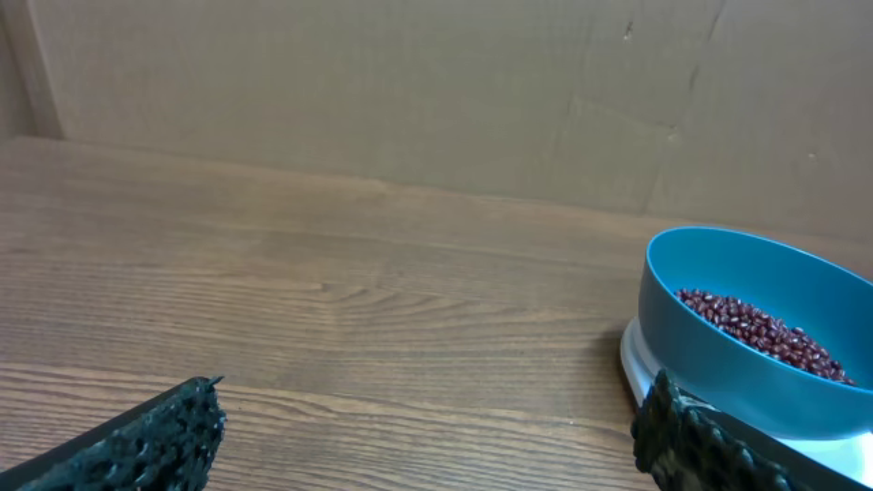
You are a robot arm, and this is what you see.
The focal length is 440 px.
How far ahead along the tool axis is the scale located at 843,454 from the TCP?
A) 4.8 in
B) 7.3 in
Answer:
A) 4.8 in
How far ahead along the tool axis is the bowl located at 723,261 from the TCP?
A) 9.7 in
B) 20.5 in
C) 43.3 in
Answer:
A) 9.7 in
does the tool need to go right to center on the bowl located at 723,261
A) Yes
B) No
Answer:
A) Yes
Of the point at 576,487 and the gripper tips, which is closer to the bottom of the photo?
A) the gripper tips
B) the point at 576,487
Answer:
B) the point at 576,487
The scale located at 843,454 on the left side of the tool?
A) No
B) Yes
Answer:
A) No
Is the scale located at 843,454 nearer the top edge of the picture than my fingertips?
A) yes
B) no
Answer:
B) no
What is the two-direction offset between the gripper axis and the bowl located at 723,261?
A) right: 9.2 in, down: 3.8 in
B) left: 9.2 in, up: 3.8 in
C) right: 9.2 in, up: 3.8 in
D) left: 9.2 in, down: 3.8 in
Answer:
A) right: 9.2 in, down: 3.8 in
